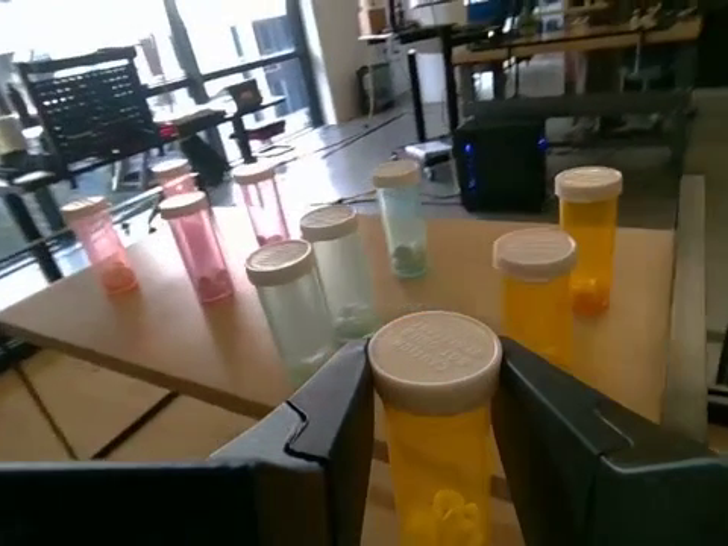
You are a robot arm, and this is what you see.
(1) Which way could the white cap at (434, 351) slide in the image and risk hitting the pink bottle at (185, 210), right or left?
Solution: left
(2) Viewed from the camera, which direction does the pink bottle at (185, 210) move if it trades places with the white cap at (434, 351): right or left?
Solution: right
